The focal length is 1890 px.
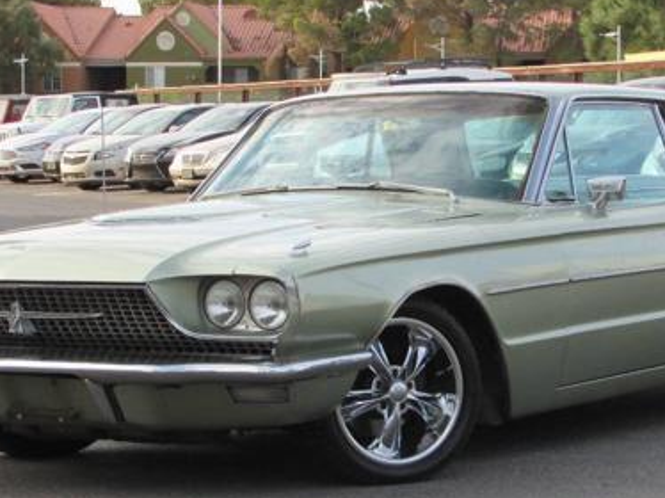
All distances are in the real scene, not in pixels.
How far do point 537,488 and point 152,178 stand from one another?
23.8m

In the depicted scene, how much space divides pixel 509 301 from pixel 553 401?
53 cm

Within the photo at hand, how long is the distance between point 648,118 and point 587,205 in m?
0.88

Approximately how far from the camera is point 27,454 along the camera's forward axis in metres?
7.33

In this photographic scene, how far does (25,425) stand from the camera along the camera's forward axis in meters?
6.54

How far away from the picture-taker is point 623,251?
7.45 meters

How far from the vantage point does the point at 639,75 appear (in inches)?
1261

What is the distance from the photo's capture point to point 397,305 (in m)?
6.38

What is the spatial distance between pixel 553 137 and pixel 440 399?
1.35 metres

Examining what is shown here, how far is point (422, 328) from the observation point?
6599 millimetres

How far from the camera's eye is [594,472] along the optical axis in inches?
274

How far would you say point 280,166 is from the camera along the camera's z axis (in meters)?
7.85

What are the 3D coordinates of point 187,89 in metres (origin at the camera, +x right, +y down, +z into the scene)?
(-3.28, -3.60, 43.08)

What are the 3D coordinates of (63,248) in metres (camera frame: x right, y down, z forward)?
(-0.92, 0.00, 6.51)

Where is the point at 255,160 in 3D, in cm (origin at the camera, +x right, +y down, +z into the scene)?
(-32, -37, 798)

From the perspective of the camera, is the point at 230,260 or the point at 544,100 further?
the point at 544,100

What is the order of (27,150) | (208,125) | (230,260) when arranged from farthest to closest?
(27,150), (208,125), (230,260)

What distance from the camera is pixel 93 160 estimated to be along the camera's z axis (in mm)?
31600

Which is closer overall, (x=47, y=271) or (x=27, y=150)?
(x=47, y=271)

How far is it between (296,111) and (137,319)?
2.19m

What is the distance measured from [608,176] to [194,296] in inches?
81.5

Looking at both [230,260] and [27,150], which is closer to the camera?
[230,260]

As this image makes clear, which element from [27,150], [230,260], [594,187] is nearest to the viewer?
[230,260]
